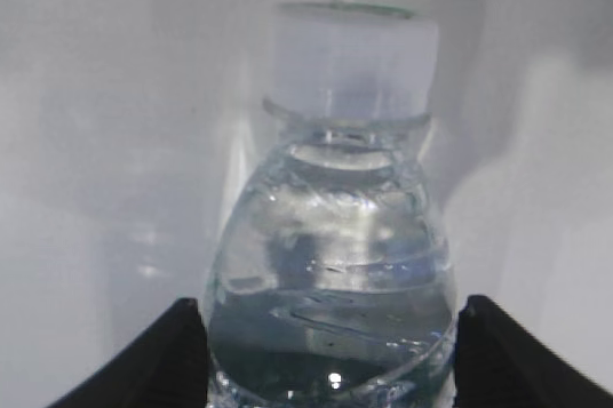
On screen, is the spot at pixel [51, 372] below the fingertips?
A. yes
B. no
A
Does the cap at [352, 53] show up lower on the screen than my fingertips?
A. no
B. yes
A
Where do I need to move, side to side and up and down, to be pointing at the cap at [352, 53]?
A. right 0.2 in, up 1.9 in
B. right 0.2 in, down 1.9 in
A
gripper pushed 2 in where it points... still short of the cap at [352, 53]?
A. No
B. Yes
A
